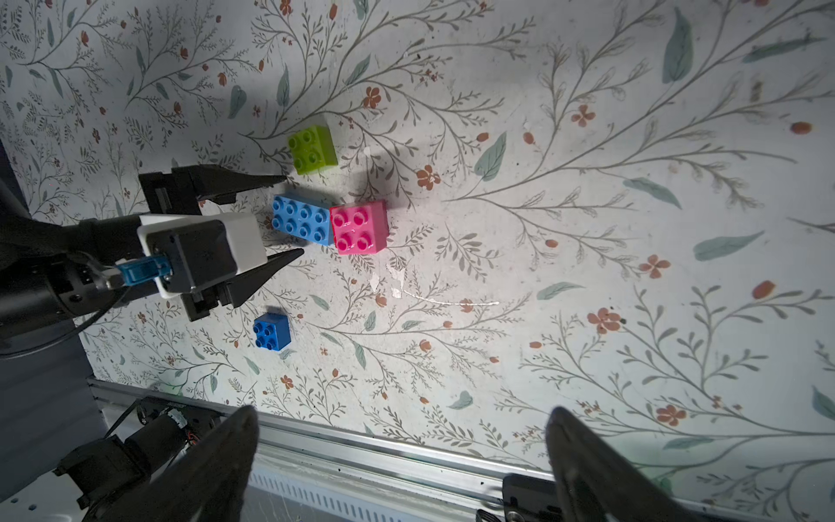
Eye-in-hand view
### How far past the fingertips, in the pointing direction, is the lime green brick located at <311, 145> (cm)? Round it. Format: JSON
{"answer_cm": 20}

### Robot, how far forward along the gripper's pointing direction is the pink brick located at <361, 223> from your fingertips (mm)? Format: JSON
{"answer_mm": 131}

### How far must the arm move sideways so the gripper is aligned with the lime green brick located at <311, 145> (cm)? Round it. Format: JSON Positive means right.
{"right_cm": -8}

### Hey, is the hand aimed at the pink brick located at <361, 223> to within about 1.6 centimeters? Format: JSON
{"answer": false}

